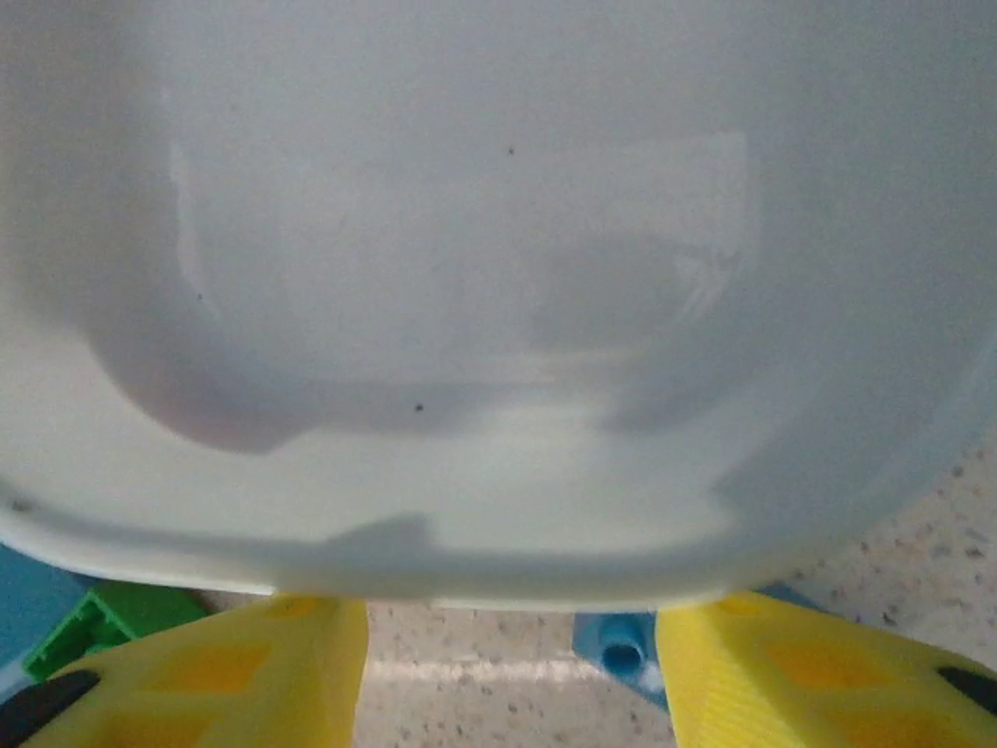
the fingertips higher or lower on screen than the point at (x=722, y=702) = higher
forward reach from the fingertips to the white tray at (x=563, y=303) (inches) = 2.4
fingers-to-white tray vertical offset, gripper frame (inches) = 1.1 up
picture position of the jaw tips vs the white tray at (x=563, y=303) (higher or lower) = lower
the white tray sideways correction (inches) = 0.5 to the right
